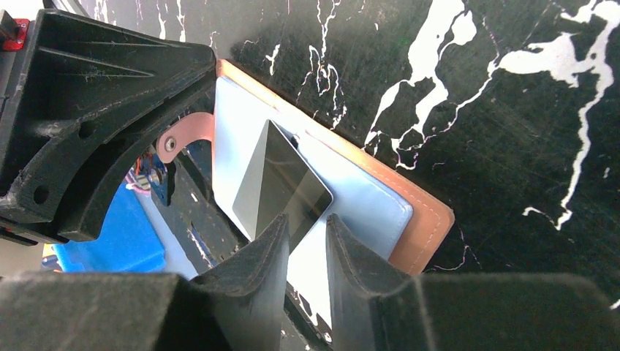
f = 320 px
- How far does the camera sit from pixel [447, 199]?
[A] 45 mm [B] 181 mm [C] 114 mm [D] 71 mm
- [C] 114 mm
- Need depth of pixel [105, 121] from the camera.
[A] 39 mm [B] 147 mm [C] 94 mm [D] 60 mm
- [B] 147 mm
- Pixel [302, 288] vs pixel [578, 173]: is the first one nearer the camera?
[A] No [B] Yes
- [A] No
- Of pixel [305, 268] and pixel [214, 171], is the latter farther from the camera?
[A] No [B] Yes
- [B] Yes
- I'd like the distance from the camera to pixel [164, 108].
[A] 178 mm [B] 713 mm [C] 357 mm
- [A] 178 mm
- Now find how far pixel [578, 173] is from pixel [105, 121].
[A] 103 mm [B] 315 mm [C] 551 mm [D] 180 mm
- [D] 180 mm
